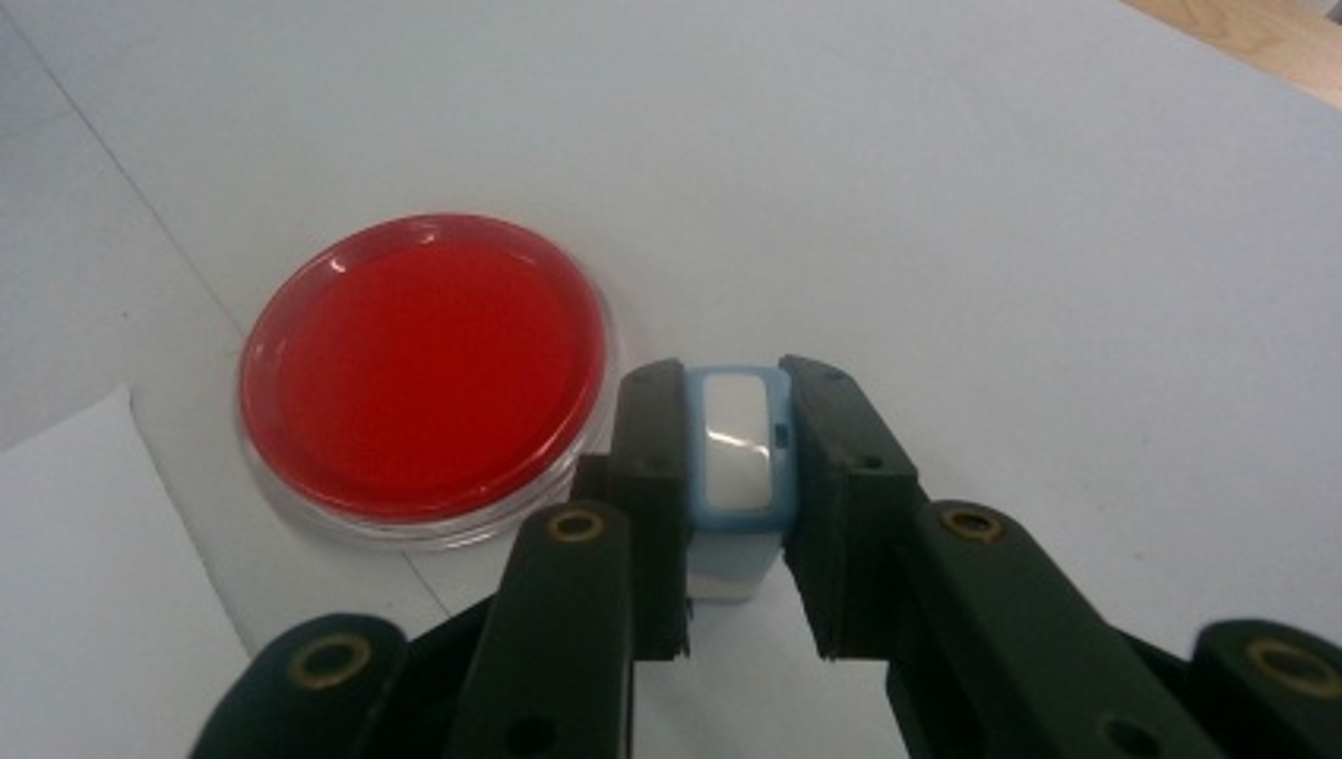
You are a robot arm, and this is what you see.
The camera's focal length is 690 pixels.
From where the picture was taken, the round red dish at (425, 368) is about six inches away.
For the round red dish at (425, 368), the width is three inches.
